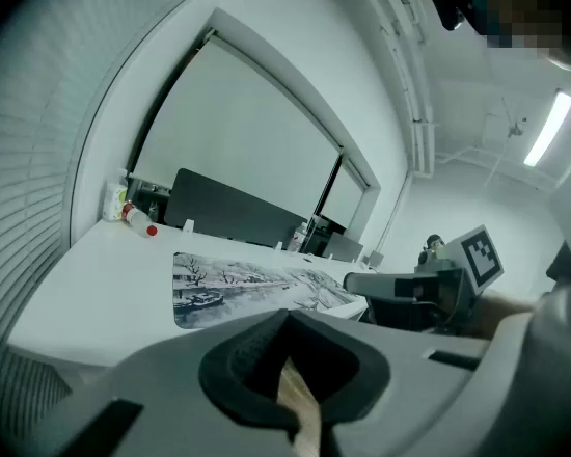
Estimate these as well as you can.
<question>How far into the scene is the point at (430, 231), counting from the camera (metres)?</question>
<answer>2.274 metres</answer>
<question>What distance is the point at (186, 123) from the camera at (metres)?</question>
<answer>0.593 metres</answer>
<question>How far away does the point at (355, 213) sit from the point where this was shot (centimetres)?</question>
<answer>200.0 centimetres</answer>
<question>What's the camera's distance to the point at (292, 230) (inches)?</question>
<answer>39.3 inches</answer>
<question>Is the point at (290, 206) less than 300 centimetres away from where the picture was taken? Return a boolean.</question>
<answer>True</answer>
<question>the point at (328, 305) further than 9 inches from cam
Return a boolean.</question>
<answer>True</answer>
